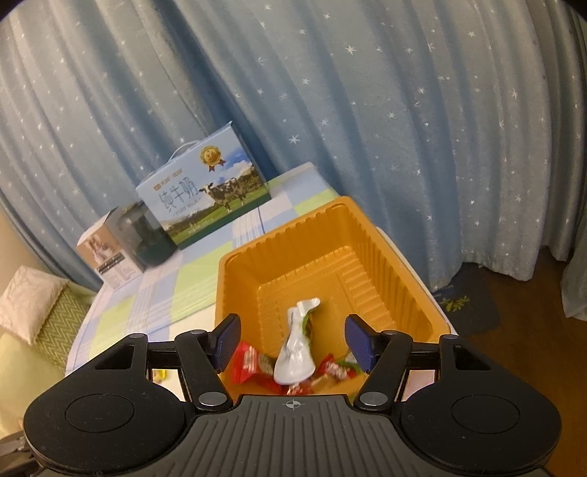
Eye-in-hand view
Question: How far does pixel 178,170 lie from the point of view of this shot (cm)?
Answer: Around 56.9 cm

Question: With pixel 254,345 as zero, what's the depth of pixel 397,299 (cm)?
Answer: Around -6.7 cm

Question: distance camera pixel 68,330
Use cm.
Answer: Around 98.7 cm

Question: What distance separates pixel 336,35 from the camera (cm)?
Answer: Around 53.2 cm

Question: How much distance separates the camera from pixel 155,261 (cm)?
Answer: Around 65.8 cm

